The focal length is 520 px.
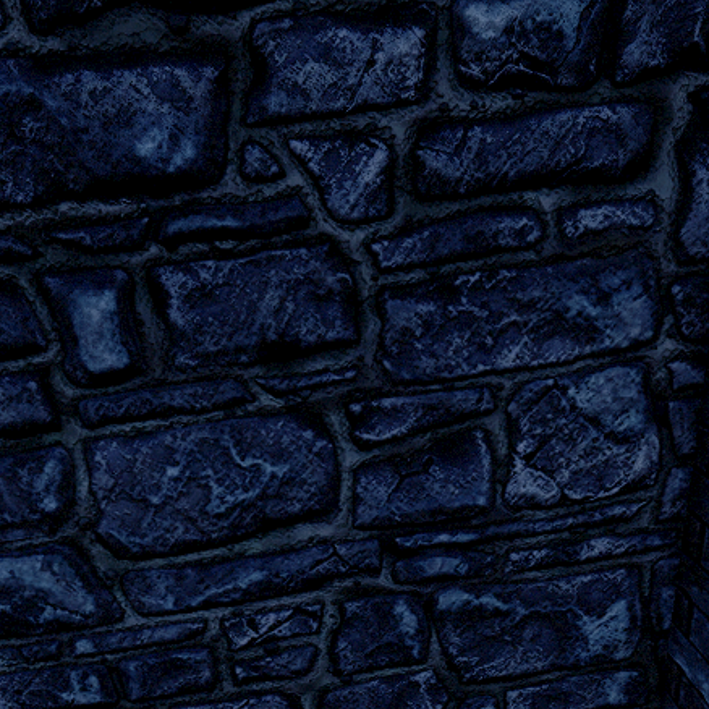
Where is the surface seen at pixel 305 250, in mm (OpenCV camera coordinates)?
(-160, -325, 1588)

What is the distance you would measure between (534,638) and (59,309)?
226 centimetres

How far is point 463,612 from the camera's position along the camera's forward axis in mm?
2203

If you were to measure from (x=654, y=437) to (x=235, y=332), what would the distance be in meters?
1.55

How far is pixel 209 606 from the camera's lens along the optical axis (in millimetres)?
2025

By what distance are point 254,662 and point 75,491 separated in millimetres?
1052

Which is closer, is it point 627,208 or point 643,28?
point 643,28

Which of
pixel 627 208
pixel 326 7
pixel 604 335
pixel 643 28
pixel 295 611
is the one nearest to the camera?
pixel 326 7

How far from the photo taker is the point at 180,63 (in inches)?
53.4

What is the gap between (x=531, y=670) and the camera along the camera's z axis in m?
2.37

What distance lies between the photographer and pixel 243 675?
2175 millimetres

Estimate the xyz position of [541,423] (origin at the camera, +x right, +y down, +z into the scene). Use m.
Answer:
(0.65, 0.24, 1.93)

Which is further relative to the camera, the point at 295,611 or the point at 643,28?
the point at 295,611

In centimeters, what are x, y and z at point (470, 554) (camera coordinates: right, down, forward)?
(43, 77, 210)

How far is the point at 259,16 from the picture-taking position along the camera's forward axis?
135 centimetres

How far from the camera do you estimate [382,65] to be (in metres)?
1.44

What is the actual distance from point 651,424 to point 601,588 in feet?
2.43

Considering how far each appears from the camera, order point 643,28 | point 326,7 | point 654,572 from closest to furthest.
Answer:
point 326,7, point 643,28, point 654,572

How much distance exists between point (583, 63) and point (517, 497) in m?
1.45

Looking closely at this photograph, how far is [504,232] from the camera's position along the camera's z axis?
5.45ft

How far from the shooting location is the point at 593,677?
95.7 inches

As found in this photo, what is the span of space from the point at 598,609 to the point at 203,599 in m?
1.61

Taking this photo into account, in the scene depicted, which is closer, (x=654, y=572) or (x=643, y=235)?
(x=643, y=235)
